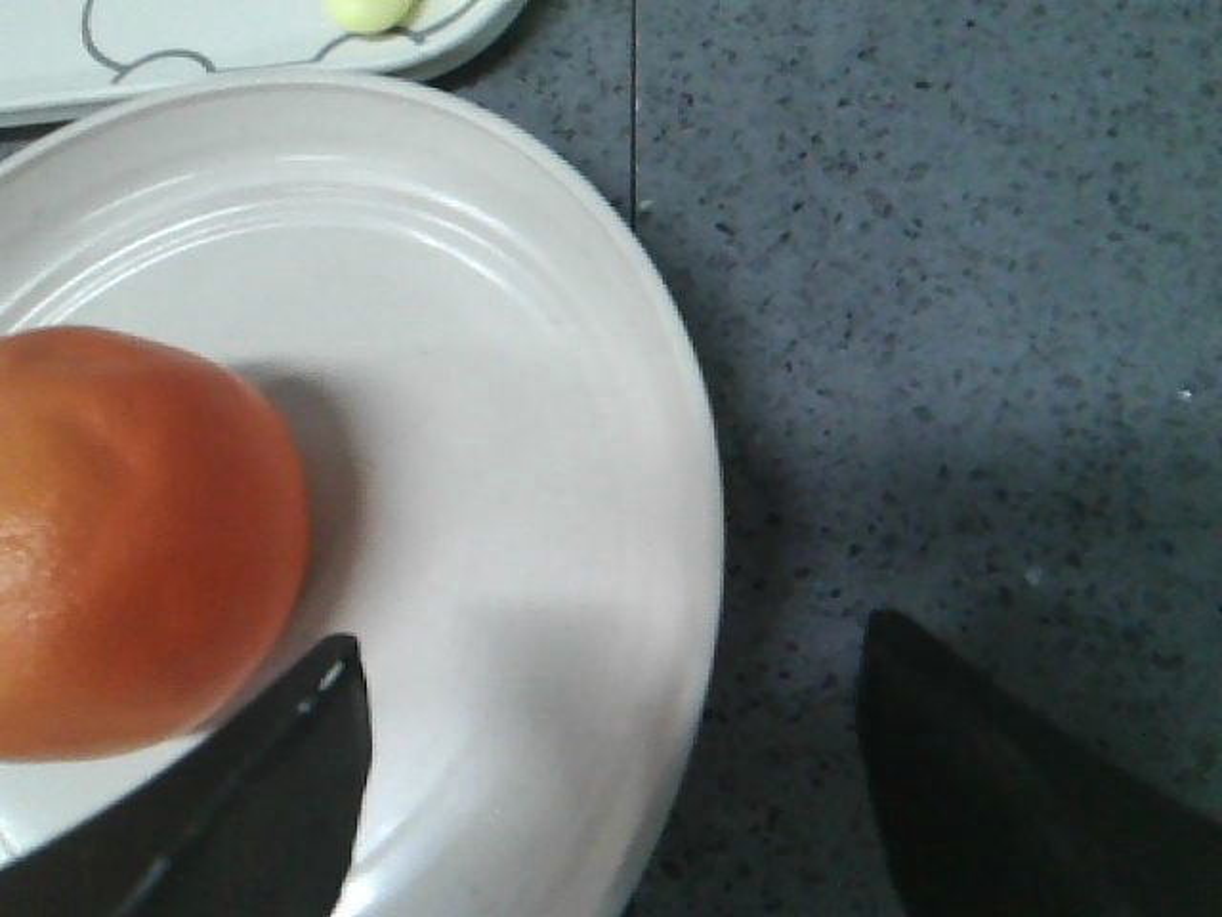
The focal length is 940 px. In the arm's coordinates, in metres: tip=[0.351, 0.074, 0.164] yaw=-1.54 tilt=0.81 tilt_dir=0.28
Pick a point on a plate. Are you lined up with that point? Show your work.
Plate: at (464, 339)
Going straight down, the gripper lands at: (663, 715)
Error right in the picture ≈ -0.041 m
Error up in the picture ≈ 0.076 m
Picture right, in the arm's axes = (cos(yaw), sin(yaw)) = (cos(-1.54), sin(-1.54)) = (0.031, -1.000)
Picture up, in the arm's axes = (-sin(yaw), cos(yaw)) = (1.000, 0.031)
Move = error right * picture right + error up * picture up = -0.041 * (0.031, -1.000) + 0.076 * (1.000, 0.031) = (0.075, 0.043) m
Target = tip + move = (0.351, 0.074) + (0.075, 0.043) = (0.426, 0.117) m
Distance to move = sqrt(0.075^2 + 0.043^2) = 0.086 m
Lined up (within 0.02 m)? 0.086 >= 0.02, so no
